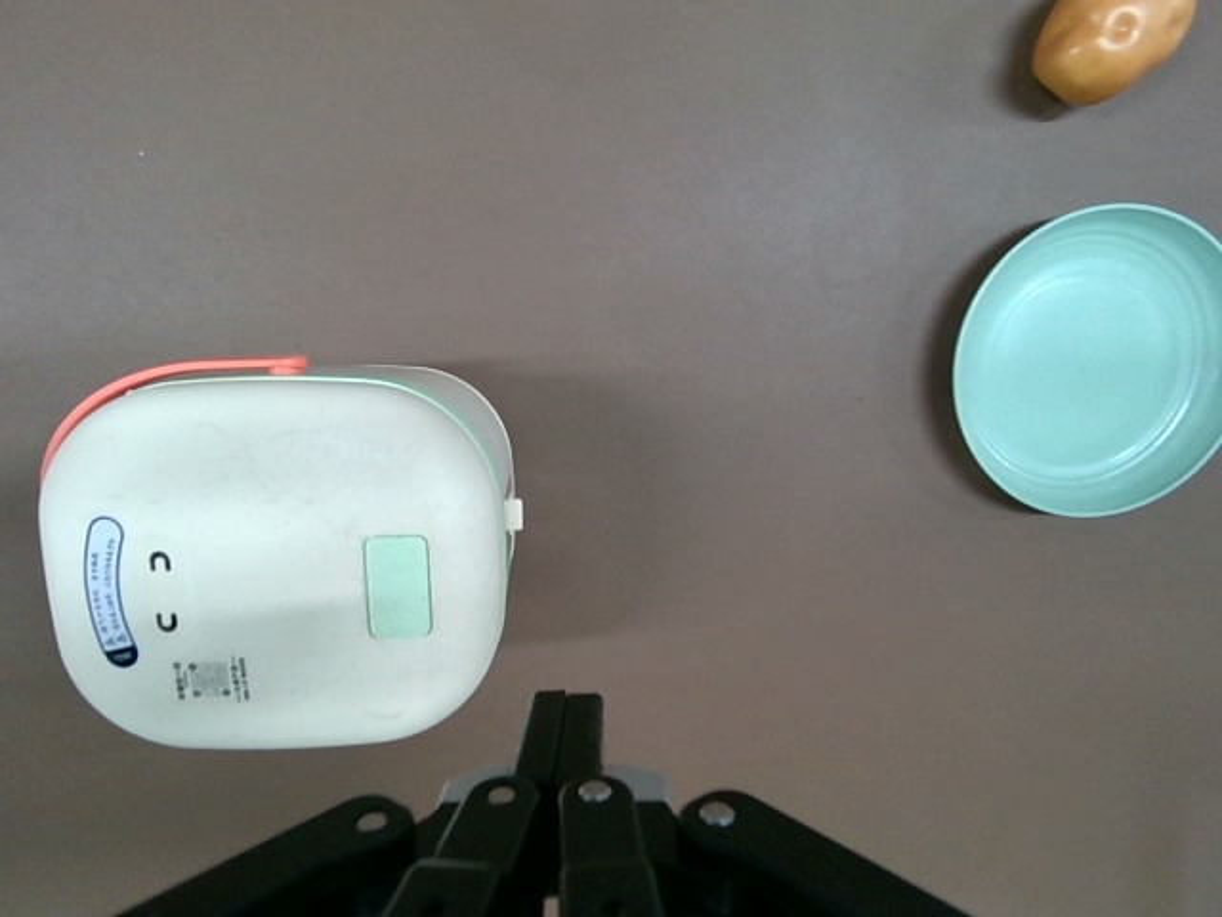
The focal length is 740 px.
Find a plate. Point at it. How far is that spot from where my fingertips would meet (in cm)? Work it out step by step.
Where the fingertips would meet: pixel (573, 713), depth ≈ 15.5 cm
Plate: pixel (1098, 360), depth ≈ 48.1 cm
Forward = object depth - fingertip depth = 48.1 - 15.5 = 32.6 cm
Right of the fingertips ≈ 32.6 cm
Down from the fingertips ≈ -11.9 cm
Straight-line distance = √(forward² + right² + down²) = √(32.6² + 32.6² + (-11.9)²) = 47.6 cm
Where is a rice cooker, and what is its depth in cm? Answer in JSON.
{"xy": [275, 554], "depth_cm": 29.1}
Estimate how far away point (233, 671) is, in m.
0.300
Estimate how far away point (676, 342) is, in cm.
47.0
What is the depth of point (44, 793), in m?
0.501
